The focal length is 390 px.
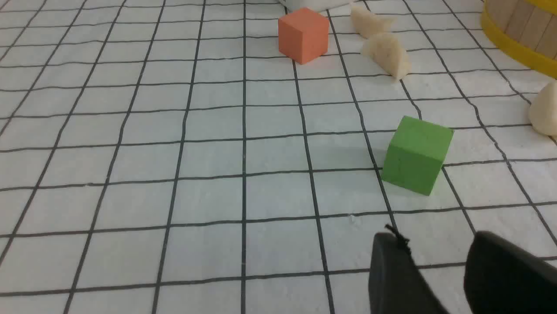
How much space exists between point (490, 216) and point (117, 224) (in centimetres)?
24.4

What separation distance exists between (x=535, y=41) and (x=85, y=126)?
0.414 meters

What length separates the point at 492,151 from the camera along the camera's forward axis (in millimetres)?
306

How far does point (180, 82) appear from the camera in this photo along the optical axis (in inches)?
14.73

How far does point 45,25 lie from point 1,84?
11.9 cm

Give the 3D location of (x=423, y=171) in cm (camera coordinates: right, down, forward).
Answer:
(9.6, 1.0, 26.0)

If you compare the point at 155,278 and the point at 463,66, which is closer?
the point at 155,278

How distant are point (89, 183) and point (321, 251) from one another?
170 millimetres

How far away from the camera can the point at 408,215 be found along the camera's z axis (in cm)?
26.1

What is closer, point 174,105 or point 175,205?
point 175,205

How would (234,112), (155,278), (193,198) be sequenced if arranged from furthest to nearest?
1. (234,112)
2. (193,198)
3. (155,278)

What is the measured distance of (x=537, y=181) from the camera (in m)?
0.283

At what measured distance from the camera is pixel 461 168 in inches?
11.51

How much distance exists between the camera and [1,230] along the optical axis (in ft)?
0.837

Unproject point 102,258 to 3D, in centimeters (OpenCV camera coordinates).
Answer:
(-10.6, 6.1, 24.0)

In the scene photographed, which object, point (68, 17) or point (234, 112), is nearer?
point (234, 112)

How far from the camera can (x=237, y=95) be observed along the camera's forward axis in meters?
0.359

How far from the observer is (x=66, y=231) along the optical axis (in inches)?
10.01

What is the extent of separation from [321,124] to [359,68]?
3.81 inches

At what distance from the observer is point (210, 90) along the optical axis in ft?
1.192

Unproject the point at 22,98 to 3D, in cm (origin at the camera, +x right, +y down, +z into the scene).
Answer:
(-22.8, -5.3, 35.7)

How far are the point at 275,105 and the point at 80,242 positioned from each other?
185mm

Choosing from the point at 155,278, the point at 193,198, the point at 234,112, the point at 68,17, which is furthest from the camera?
the point at 68,17
